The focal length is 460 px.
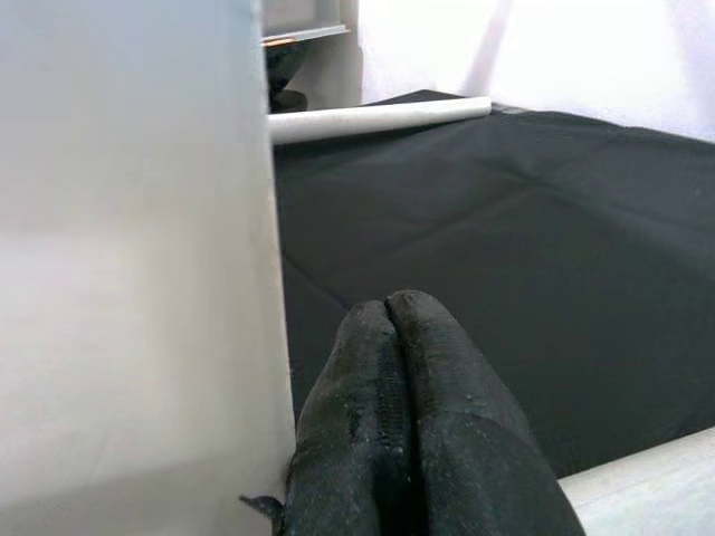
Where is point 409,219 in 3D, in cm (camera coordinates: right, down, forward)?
(5.2, -5.6, 50.7)

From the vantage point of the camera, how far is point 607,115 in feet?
2.280

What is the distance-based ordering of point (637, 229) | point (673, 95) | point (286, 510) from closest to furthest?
point (286, 510) < point (637, 229) < point (673, 95)

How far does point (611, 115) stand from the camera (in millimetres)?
689

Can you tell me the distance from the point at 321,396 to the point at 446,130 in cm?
72.7

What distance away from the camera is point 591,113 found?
717 mm

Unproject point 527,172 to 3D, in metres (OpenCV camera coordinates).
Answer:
(0.210, -0.124, 0.578)

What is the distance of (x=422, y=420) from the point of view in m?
0.063

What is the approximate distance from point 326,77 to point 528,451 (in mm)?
1072

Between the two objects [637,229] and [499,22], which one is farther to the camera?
[499,22]

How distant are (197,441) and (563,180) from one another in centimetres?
56.3

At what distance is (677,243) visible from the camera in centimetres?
41.2

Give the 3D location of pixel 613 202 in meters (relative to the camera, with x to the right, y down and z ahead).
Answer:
(0.270, -0.072, 0.489)

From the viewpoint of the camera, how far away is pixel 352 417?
2.45 inches

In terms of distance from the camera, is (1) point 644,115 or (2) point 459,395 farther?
(1) point 644,115

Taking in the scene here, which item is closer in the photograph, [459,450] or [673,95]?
[459,450]

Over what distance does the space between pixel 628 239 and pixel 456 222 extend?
0.164 metres

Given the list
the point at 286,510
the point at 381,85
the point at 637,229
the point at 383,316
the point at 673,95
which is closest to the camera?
the point at 286,510

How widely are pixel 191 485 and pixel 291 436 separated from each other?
0.062 feet

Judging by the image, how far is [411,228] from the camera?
1.605ft

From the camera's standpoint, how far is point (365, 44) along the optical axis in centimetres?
100.7

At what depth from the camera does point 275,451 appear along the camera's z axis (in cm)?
6.5
